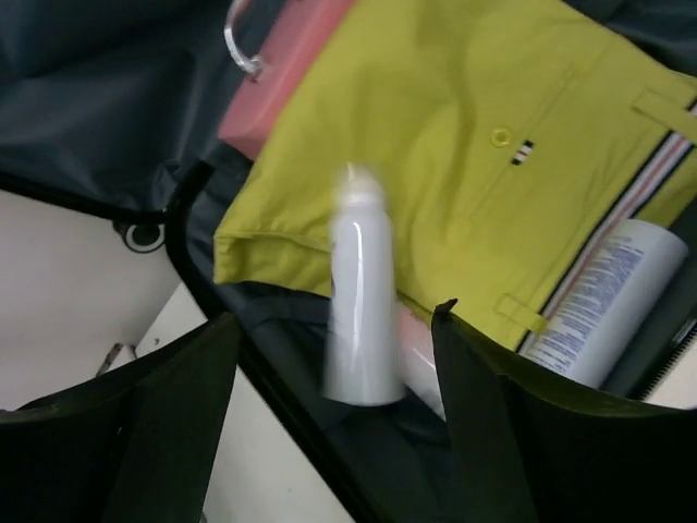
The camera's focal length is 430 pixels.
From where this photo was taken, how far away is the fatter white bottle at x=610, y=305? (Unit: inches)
9.9 inches.
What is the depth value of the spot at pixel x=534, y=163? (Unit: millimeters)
311 millimeters.
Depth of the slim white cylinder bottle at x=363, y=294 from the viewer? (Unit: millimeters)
304 millimeters.
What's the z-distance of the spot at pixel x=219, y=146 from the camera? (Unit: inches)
16.9 inches.
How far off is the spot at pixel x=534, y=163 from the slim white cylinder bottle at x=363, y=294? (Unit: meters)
0.156 meters.
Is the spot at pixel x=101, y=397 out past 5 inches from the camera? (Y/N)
N.
